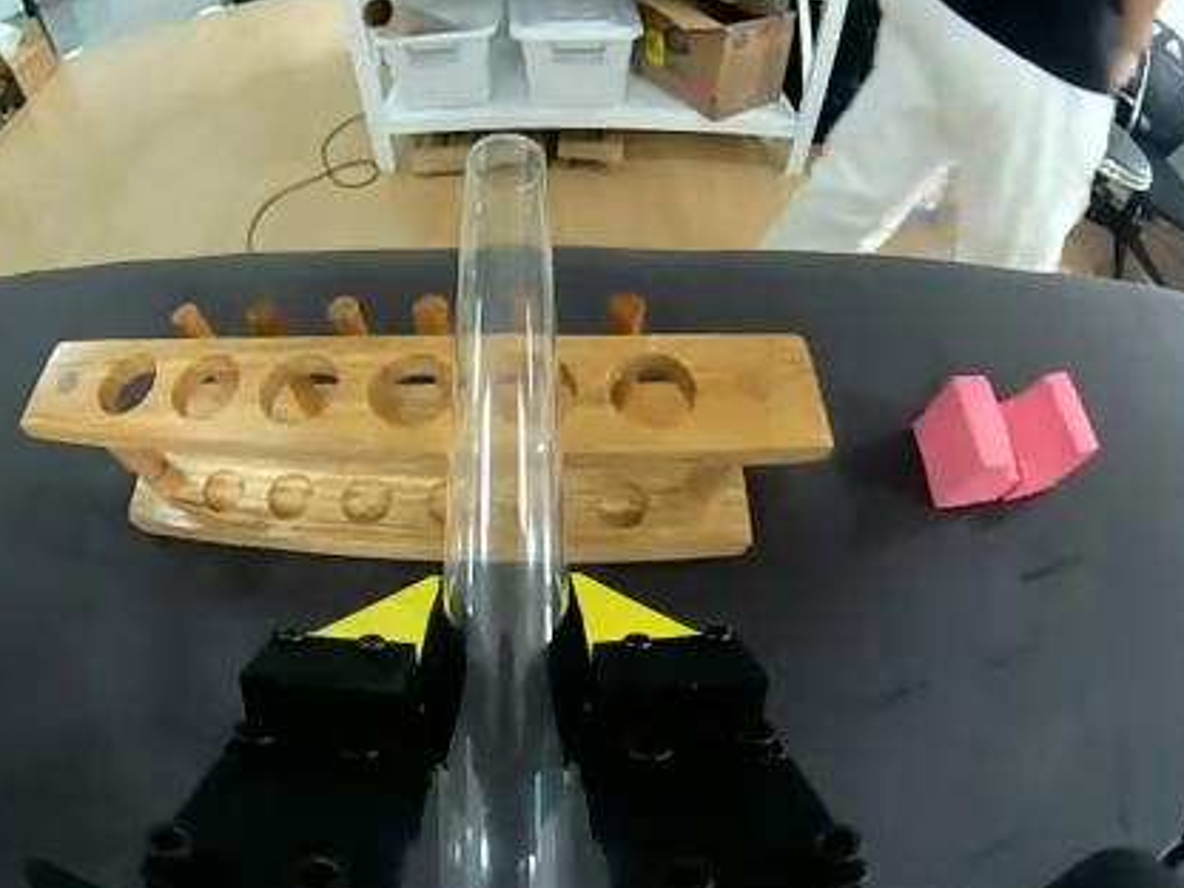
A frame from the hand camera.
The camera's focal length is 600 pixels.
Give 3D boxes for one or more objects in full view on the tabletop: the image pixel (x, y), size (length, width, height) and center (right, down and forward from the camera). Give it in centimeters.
1. pink block: [963, 439]; [4.2, 2.9, 3.9]; [15.7, 0.8, 22.0] cm

